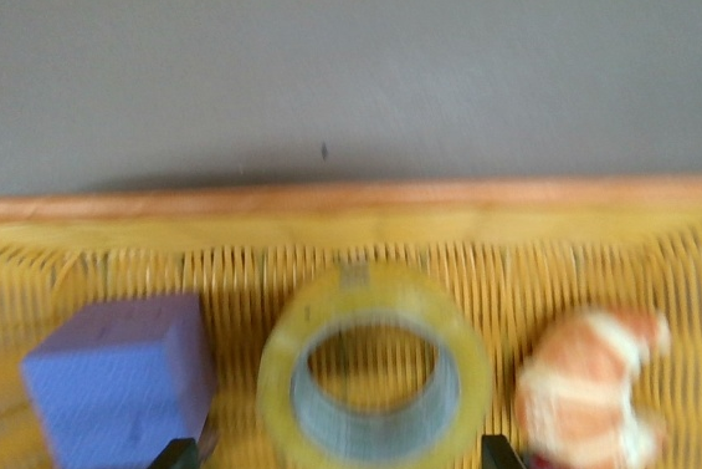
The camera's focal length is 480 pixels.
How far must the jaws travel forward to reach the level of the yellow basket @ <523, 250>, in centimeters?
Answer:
10.2
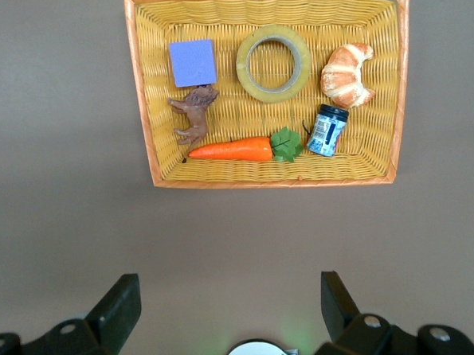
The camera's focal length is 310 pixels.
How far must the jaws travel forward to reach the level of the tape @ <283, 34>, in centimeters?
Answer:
32.4
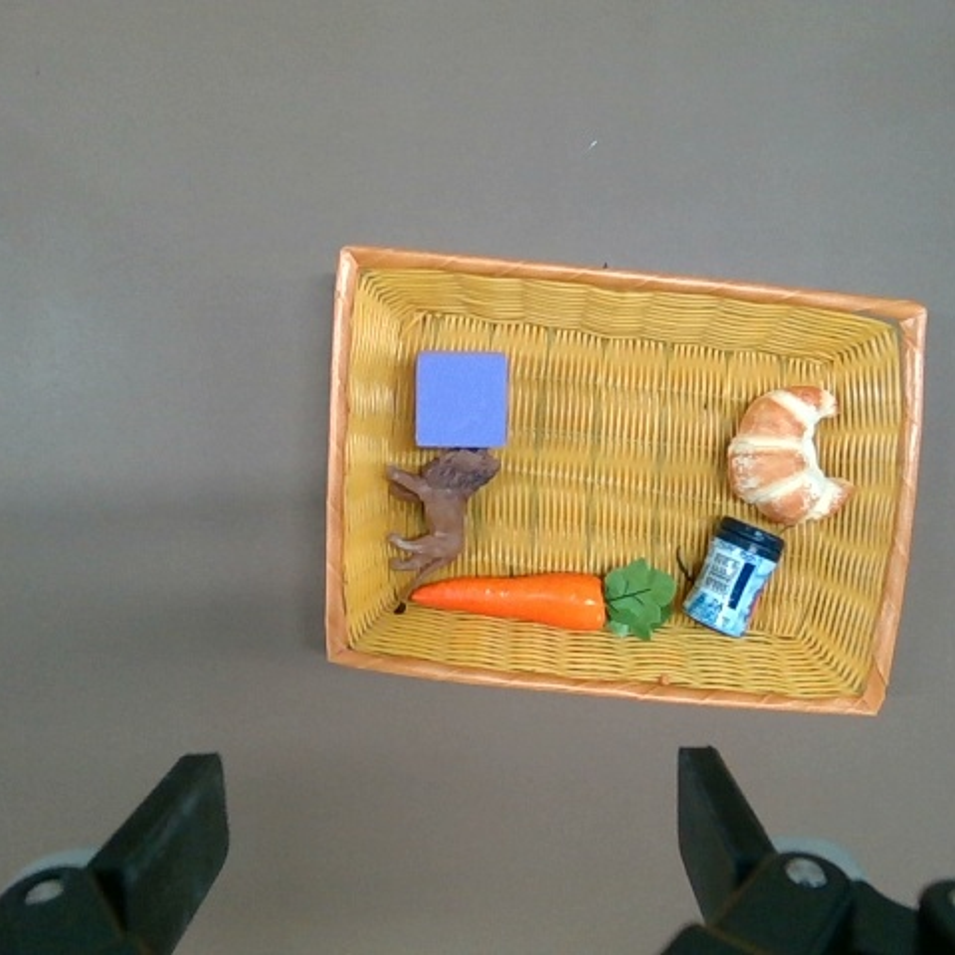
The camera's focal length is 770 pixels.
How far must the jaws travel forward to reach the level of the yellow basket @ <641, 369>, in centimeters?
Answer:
41.8
